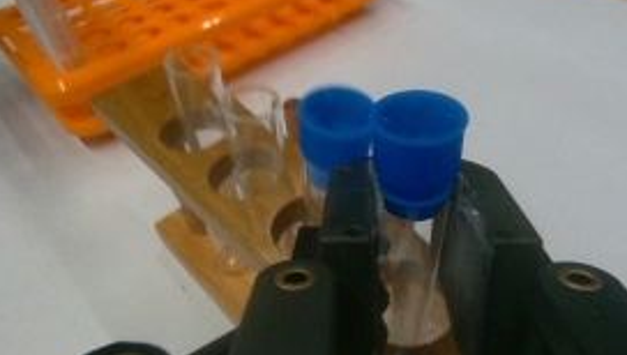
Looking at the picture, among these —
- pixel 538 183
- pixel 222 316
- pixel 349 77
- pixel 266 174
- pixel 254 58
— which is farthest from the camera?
pixel 254 58

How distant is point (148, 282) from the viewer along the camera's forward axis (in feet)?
0.752

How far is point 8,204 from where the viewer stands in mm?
277

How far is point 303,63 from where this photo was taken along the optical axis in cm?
34.5

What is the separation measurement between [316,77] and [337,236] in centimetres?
26.9

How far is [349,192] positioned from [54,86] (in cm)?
23.7

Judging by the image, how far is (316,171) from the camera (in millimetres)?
90

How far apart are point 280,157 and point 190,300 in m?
0.110

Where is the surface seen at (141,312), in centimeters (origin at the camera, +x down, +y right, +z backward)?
(5.7, -7.2, -21.9)

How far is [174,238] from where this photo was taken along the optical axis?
8.99 inches

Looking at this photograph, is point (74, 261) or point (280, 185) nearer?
point (280, 185)

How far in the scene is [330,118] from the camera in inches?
3.42

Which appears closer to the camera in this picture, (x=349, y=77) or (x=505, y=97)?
(x=505, y=97)

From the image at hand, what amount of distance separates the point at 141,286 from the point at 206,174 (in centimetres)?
10.4

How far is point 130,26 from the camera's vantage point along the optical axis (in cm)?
31.4

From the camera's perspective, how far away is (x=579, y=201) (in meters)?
0.230

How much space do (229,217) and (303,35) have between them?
260 mm

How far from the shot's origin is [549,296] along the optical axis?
2.49 inches

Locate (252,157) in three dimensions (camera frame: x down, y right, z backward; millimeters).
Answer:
(-5, -16, -135)

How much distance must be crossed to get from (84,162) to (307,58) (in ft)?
0.508

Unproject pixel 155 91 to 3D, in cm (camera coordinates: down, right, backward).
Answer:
(-3.1, -5.5, -18.2)

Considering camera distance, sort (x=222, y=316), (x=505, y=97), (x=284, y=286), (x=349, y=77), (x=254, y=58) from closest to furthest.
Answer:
(x=284, y=286)
(x=222, y=316)
(x=505, y=97)
(x=349, y=77)
(x=254, y=58)

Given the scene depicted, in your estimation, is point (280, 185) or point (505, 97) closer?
point (280, 185)
